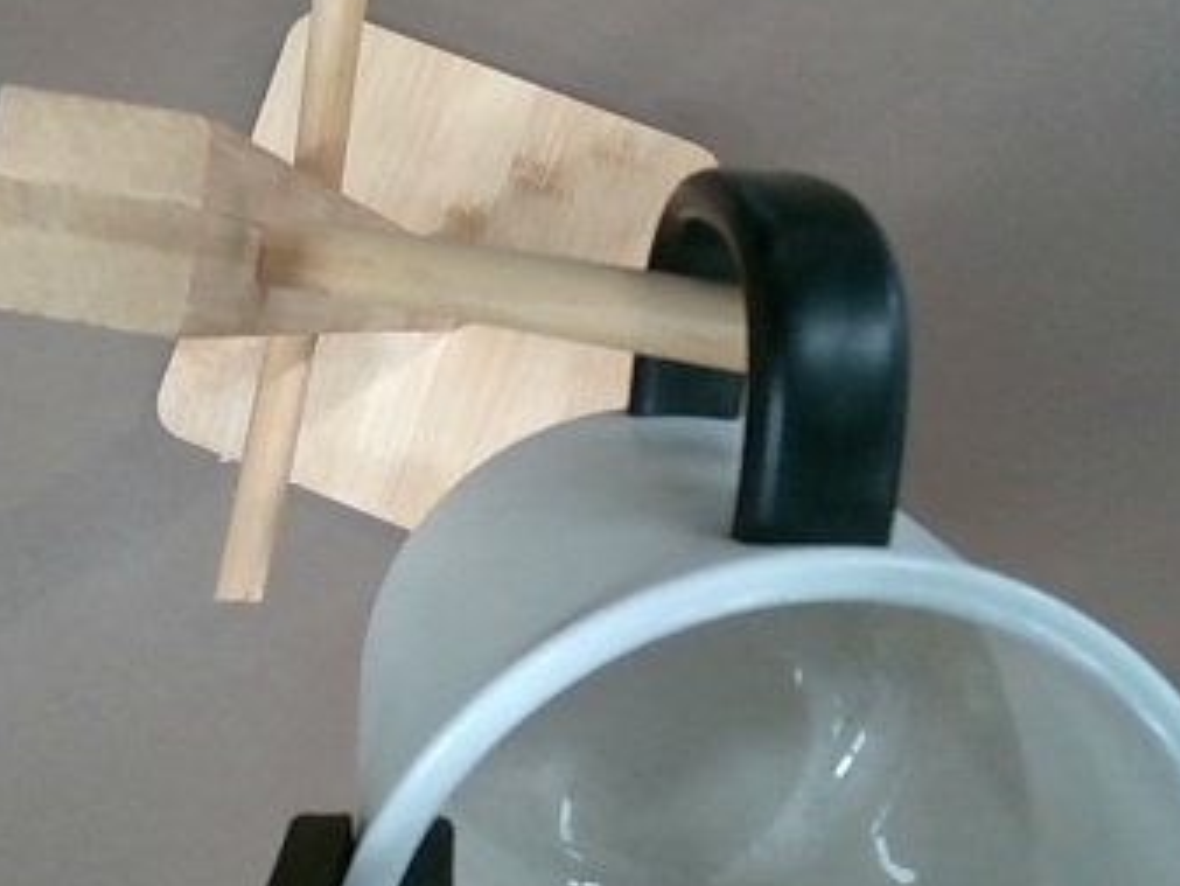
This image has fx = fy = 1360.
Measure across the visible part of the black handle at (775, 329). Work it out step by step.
Actual span ≈ 4.1 cm
Edge pixels: (754, 545), (791, 172)
Span in the image = √((791 − 754)² + (545 − 172)²) = 375 px
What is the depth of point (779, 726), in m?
0.213
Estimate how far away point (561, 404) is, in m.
0.473
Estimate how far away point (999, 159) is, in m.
0.462
